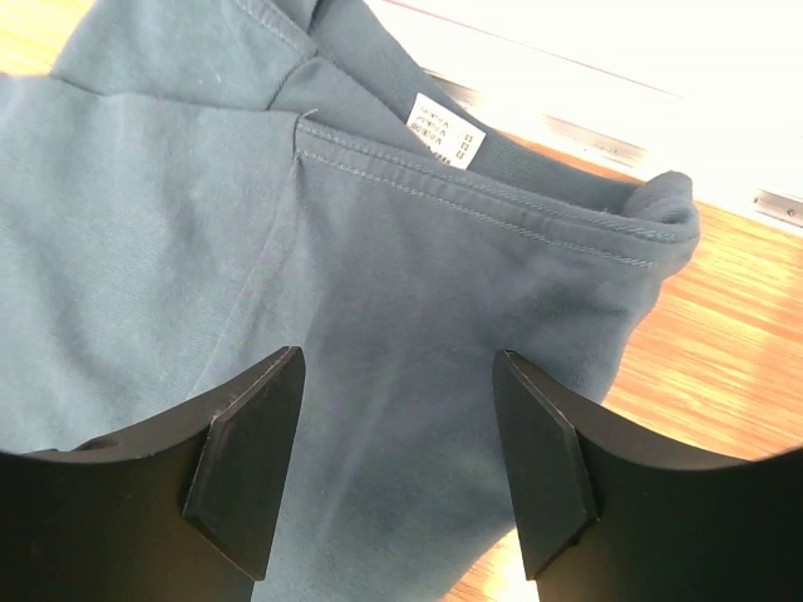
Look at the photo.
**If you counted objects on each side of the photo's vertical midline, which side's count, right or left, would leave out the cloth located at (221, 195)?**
right

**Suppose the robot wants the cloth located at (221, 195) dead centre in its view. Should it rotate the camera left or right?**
left

